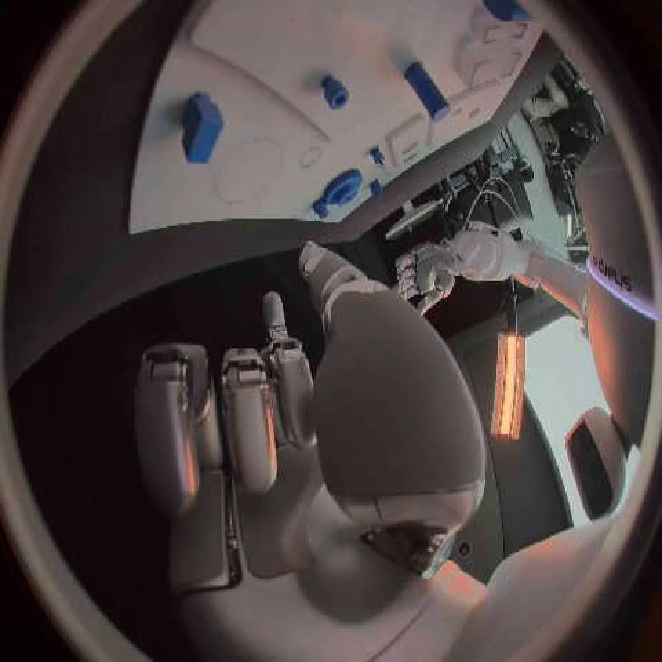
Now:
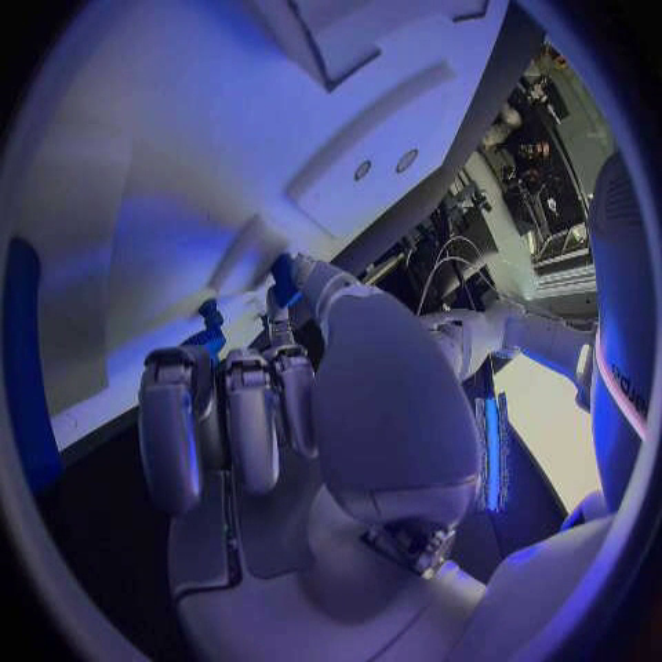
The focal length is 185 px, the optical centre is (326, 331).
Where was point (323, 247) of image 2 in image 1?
[420, 149]
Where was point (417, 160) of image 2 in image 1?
[476, 115]
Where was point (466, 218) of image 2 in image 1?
[506, 179]
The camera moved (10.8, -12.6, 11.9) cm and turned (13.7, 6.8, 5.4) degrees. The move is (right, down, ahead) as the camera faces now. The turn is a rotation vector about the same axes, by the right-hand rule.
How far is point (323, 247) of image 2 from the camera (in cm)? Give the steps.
Match in image 1: (420, 149)
Lens distortion: too large to triangulate
Depth by eye ≈ 18.0 cm
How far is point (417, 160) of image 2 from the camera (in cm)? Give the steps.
Match in image 1: (476, 115)
Lens distortion: too large to triangulate
Depth by eye ≈ 12.2 cm
